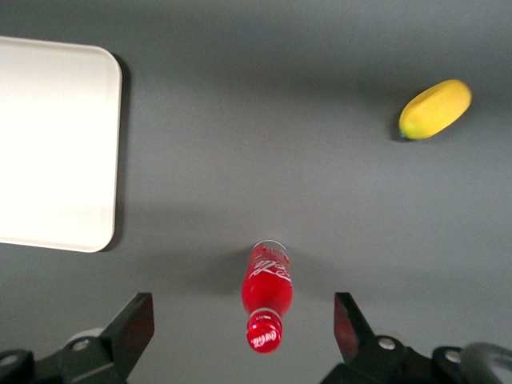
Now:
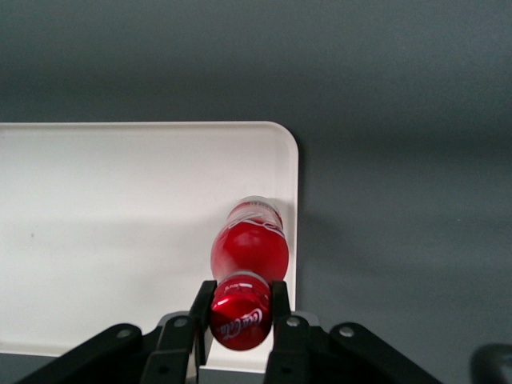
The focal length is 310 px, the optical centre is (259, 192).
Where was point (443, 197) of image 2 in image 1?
[236, 122]
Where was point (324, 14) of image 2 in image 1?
out of view
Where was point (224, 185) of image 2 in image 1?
[64, 98]
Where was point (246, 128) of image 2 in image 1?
[83, 51]
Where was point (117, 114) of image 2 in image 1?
out of view
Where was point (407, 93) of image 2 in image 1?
[214, 34]
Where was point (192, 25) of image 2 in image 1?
out of view
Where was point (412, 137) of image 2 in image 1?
[215, 71]
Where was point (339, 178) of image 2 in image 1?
[156, 100]
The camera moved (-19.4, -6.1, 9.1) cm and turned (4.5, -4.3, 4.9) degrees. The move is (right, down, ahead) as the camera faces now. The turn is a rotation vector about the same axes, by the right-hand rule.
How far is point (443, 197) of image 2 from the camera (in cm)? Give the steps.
Same point in image 1: (236, 122)
Lens distortion: small
Without the rotation = (236, 122) rotated by (-4.5, 4.3, -4.9) degrees = (255, 149)
Parallax in x = 255 - 443 = -188 px
Pixels from centre = 255 - 259 = -4 px
Depth = (focal length × move right - pixels from centre × move ahead) / parallax = (310 × (-19.4) - (-4) × 9.1) / (-188) = (-6014 - (-36.4)) / (-188) = -5977.6 / (-188) = 31.8 cm
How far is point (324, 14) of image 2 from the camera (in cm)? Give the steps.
Same point in image 1: out of view, so can't triangulate
Estimated depth ≈ 31.8 cm
